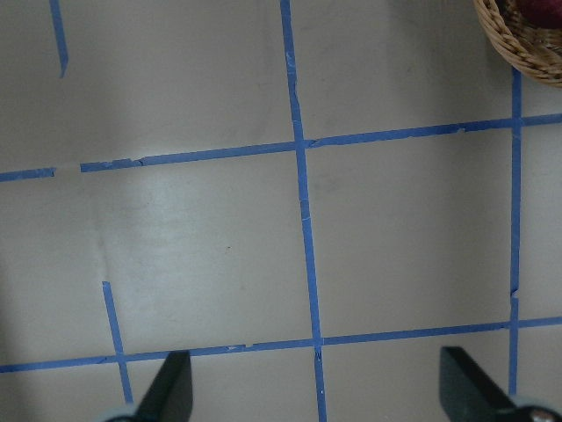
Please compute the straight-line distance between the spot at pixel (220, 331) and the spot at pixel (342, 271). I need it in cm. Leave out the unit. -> 16.4
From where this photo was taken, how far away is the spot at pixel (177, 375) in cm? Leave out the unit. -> 12.9
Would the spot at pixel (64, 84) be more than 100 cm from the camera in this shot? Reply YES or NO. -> NO
